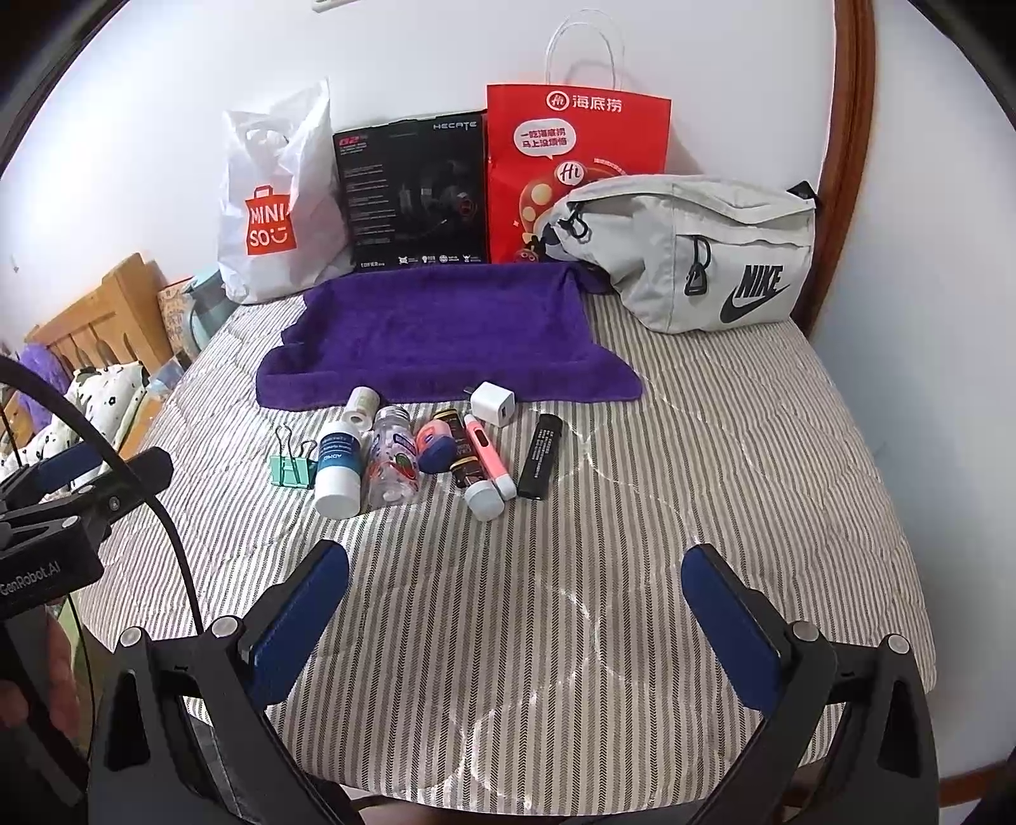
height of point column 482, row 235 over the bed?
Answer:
5.5 centimeters
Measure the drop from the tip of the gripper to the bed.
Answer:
13.1 centimeters
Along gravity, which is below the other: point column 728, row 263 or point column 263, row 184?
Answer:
point column 728, row 263
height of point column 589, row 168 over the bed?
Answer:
16.3 centimeters
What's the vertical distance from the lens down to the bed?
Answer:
25.2 centimeters
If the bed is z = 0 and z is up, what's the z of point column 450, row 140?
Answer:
19.9 centimeters
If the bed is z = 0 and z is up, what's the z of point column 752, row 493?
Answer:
0.0 centimeters
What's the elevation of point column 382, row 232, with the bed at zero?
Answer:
7.2 centimeters
